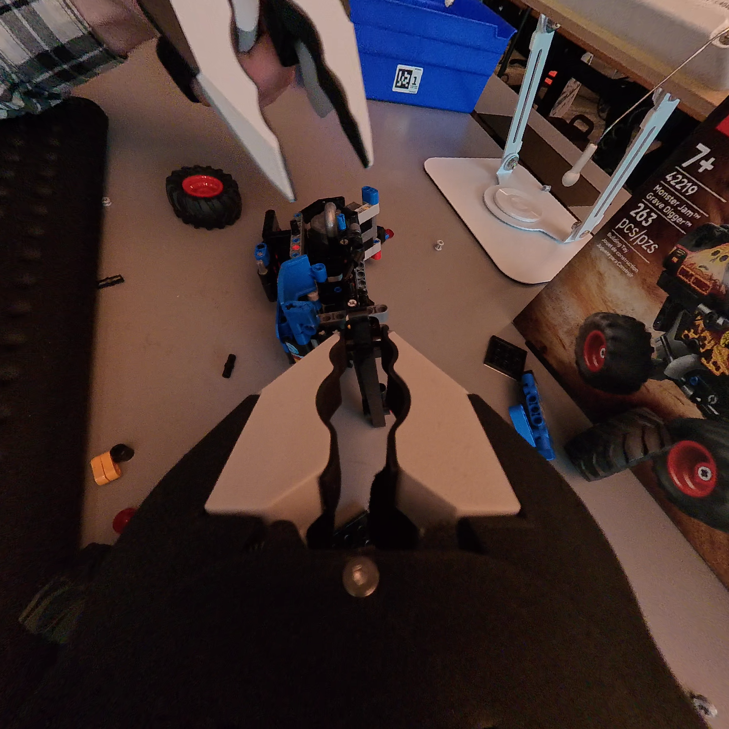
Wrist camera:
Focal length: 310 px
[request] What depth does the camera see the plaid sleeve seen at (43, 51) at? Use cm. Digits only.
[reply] 21.8
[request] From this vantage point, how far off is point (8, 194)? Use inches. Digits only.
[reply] 8.4
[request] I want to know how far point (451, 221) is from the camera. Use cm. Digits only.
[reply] 34.1
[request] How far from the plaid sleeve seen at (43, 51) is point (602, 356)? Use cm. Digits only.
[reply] 45.2
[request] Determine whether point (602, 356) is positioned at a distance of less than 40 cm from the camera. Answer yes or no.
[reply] yes
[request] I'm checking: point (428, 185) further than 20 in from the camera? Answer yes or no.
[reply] no
